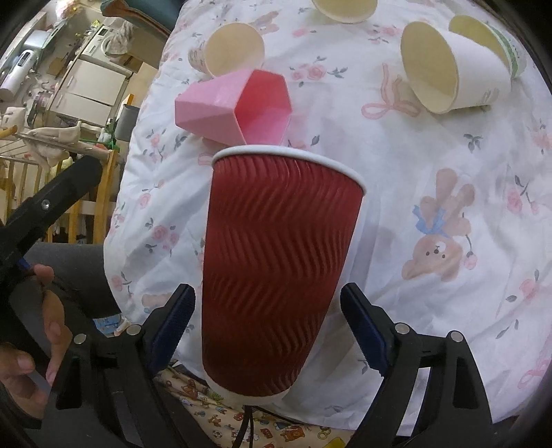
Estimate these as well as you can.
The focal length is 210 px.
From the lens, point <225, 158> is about 90 mm away.
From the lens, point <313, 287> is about 86 mm away.
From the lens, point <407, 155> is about 117 mm away.
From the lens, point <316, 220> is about 81 mm away.
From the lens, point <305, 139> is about 157 mm away.
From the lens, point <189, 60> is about 176 mm away.
